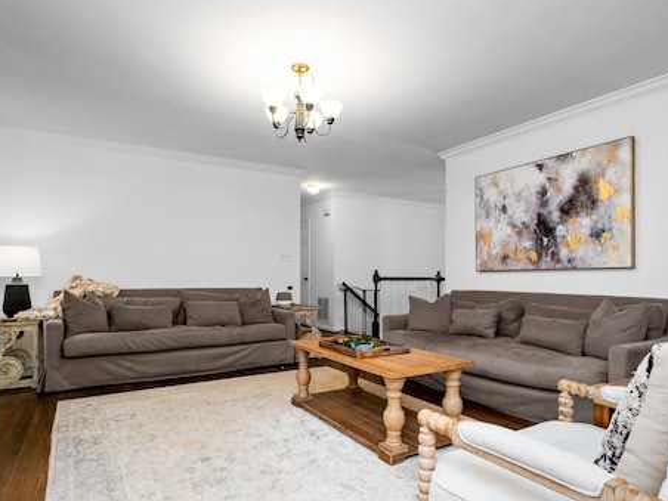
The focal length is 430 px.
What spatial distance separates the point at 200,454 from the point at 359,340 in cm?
130

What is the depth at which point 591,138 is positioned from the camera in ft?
12.7

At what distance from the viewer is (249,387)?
389 cm

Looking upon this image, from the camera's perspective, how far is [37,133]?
15.9 feet

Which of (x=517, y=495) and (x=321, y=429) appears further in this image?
(x=321, y=429)

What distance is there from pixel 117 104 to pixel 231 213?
85.9 inches

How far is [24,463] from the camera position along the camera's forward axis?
238 centimetres

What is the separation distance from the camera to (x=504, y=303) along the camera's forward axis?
4169mm

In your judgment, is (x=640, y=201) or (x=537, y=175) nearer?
(x=640, y=201)

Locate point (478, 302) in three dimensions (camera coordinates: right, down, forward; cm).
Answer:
(156, 57, 463)

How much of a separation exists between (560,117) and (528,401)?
8.71 ft

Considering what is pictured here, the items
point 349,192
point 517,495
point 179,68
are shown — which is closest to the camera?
point 517,495

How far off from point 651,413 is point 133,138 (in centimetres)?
525

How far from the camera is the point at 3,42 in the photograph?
2.97m

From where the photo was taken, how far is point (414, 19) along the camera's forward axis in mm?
2645

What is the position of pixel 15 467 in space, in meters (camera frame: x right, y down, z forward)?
(-1.72, 1.18, 2.33)

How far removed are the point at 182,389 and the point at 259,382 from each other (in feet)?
2.27

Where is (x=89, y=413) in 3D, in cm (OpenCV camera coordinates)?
(-182, 122, 322)

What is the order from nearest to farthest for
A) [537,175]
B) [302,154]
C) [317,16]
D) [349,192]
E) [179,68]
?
[317,16]
[179,68]
[537,175]
[302,154]
[349,192]

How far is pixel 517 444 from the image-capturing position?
1.05 metres

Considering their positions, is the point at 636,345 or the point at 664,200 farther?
the point at 664,200

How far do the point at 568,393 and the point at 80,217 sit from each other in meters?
5.15

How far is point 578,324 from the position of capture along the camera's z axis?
3.22 meters
